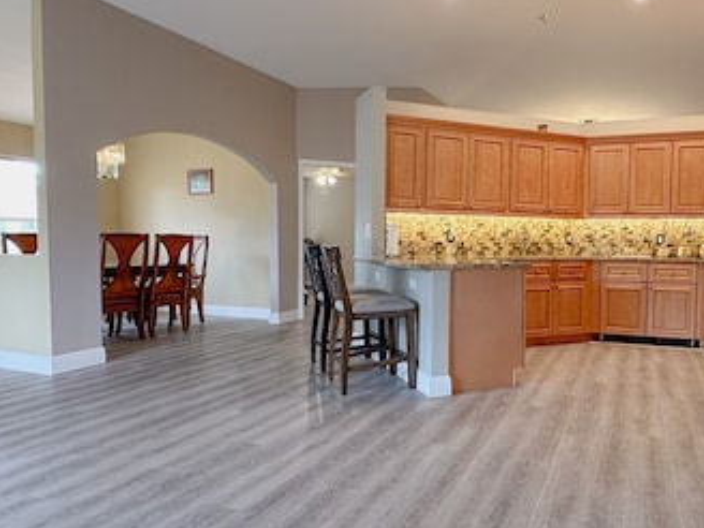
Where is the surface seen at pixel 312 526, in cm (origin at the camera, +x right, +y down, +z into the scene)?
(-13, 100, 223)

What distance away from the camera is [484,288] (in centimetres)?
410

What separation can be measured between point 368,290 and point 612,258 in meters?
2.90

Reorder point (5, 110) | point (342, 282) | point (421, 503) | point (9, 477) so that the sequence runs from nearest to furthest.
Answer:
point (421, 503) < point (9, 477) < point (342, 282) < point (5, 110)

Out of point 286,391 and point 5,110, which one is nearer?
point 286,391

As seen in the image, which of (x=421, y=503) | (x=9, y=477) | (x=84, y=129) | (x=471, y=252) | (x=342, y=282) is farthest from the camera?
(x=471, y=252)

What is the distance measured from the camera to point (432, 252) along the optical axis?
603 centimetres

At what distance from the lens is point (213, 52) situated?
20.9 feet

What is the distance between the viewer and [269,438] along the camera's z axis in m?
3.24

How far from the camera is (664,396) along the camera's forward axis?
3.78 m

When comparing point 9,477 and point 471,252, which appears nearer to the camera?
point 9,477

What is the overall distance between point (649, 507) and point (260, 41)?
17.9 feet

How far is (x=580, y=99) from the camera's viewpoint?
22.1 feet

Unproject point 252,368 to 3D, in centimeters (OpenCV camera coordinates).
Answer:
(-79, 88, 502)

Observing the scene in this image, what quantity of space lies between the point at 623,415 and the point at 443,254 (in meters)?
2.93

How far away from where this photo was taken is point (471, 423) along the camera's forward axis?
3364 mm

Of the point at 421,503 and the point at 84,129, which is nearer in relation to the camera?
the point at 421,503

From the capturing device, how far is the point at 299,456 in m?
2.96

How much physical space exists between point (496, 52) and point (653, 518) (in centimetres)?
509

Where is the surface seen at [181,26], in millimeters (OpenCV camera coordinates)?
(-1556, -2248, 5771)

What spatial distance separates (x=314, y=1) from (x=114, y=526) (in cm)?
427

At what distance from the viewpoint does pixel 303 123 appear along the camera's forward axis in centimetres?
756

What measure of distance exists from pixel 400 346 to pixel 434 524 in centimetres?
252
